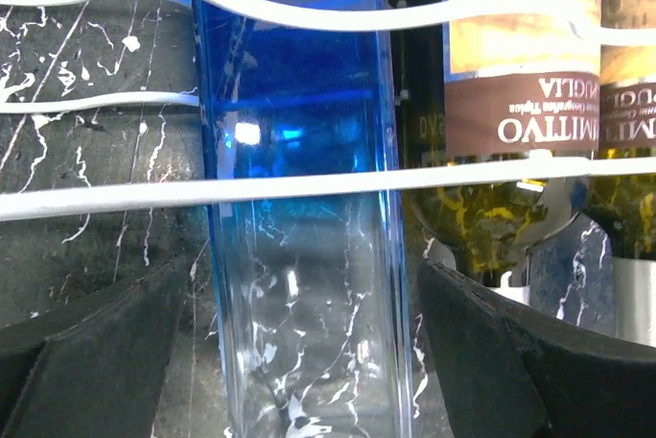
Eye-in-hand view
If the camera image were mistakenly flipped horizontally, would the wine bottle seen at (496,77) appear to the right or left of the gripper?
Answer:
left
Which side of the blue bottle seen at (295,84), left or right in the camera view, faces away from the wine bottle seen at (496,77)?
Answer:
left
